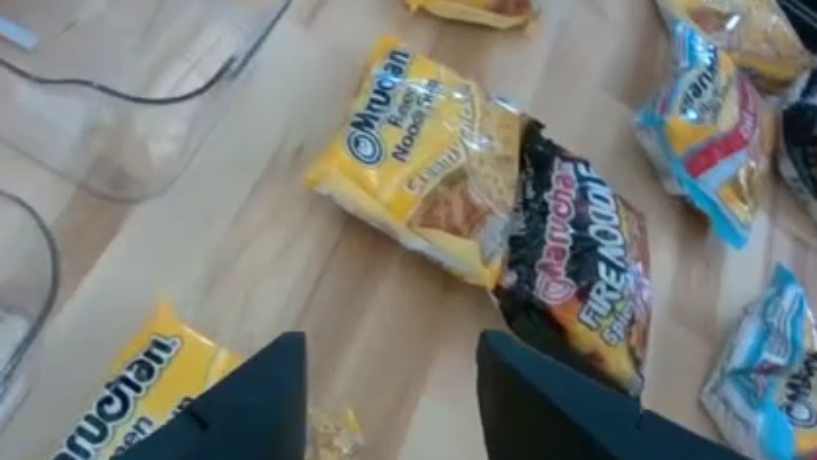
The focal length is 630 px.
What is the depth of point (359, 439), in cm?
27.3
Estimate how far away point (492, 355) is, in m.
0.098
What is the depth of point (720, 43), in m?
0.498
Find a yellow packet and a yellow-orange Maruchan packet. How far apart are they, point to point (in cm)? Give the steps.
Yellow packet: at (168, 365), depth ≈ 26.0 cm
Yellow-orange Maruchan packet: at (416, 168), depth ≈ 33.2 cm
Gap across the image ≈ 14.3 cm
Depth gap = 33.2 − 26.0 = 7.2 cm
Total distance = √(gap across the image² + depth gap²) = √(14.3² + 7.2²) = 16.0 cm
